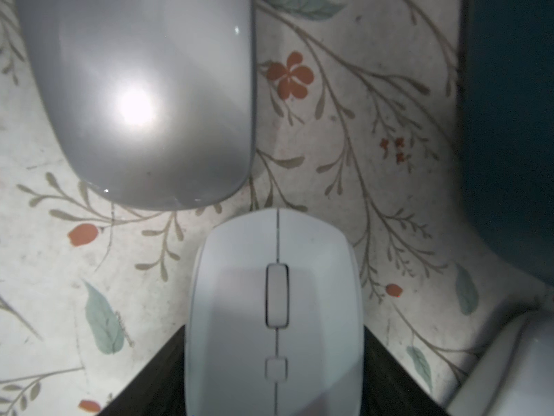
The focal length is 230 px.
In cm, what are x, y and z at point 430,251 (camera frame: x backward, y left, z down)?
(-9.9, -6.5, 1.7)

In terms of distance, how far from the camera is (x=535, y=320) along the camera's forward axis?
3.75 inches

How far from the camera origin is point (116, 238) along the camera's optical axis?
3.30 inches

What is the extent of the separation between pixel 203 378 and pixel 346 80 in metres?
0.100

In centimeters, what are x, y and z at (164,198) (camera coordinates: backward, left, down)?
(-7.0, 3.4, -0.3)

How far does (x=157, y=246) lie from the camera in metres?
0.086

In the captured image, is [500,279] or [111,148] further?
[500,279]

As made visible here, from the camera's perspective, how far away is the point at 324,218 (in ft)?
0.296

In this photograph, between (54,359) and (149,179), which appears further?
(54,359)

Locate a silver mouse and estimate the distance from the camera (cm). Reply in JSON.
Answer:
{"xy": [141, 108], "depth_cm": 6.1}

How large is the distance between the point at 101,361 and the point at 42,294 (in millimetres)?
32

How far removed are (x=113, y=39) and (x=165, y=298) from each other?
3.07 inches

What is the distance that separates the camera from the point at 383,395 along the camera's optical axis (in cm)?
7.0

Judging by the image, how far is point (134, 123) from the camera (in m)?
0.062

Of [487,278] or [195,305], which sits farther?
[487,278]

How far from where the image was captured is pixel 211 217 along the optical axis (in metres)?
0.086

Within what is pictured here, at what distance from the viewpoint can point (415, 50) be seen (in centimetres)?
8.2

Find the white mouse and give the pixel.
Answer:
[275,288]

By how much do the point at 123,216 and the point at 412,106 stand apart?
0.365 feet
